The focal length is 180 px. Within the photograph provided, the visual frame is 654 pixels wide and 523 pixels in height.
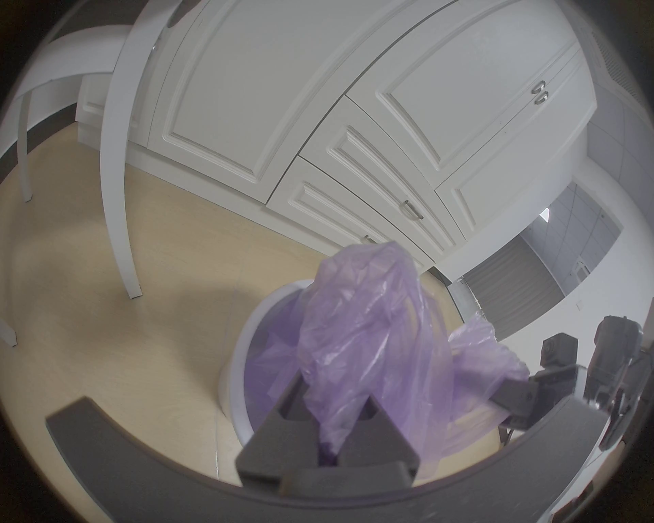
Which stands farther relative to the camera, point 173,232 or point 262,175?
point 262,175

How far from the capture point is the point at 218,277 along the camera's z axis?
0.370 meters

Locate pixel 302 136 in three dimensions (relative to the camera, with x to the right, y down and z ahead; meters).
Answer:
(-0.058, -0.303, 0.368)

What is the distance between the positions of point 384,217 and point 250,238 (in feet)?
1.434

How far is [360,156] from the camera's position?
416 mm

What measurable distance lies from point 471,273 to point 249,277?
20.996ft

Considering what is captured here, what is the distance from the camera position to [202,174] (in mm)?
403

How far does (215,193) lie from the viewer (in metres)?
0.456

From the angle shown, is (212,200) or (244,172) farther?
(212,200)

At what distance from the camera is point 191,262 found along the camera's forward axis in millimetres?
343

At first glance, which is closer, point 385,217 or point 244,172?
point 244,172

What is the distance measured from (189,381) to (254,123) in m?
0.544

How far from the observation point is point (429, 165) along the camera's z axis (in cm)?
43.8

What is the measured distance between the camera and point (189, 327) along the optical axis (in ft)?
0.890

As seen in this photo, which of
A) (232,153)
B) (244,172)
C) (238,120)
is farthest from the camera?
(244,172)

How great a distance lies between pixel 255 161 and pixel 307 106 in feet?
0.615

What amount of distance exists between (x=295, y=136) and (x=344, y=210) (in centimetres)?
26.0

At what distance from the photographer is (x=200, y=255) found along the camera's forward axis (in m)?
0.368

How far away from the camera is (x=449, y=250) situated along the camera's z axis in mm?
732

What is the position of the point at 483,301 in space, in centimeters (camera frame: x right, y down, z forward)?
(489.9, 122.6, 431.9)

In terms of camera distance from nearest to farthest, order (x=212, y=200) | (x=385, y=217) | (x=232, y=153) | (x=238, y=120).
(x=238, y=120) → (x=232, y=153) → (x=212, y=200) → (x=385, y=217)

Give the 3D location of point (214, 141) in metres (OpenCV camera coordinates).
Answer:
(-0.282, -0.302, 0.341)

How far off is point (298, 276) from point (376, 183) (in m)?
0.365
